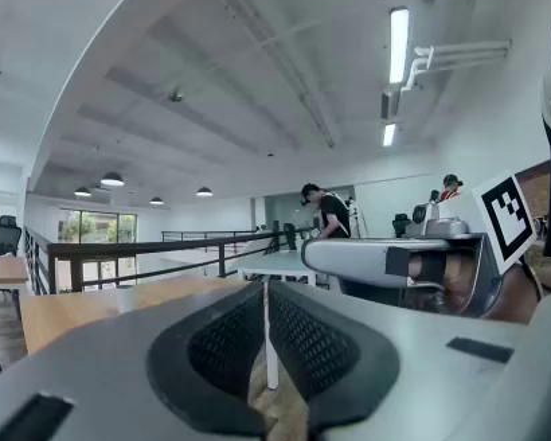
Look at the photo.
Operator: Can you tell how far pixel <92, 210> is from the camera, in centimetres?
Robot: 505.1 centimetres
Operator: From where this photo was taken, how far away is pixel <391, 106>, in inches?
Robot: 102.1 inches
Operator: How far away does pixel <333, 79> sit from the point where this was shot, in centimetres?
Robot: 282.9 centimetres
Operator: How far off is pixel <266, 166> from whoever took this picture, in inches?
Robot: 250.9 inches
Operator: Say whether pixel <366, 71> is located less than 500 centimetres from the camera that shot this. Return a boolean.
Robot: true
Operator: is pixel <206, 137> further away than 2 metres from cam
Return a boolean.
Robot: true
